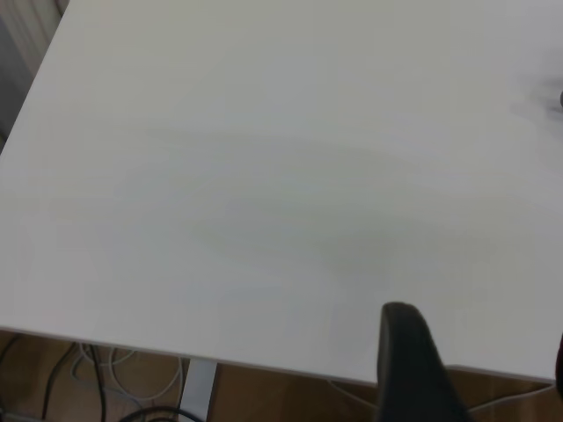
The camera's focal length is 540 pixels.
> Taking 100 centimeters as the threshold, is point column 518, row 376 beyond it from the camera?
No.
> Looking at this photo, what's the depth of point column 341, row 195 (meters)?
0.525
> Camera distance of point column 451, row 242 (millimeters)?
505
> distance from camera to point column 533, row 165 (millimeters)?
543
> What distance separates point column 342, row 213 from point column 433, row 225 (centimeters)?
8.6
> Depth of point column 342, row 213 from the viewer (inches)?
20.4
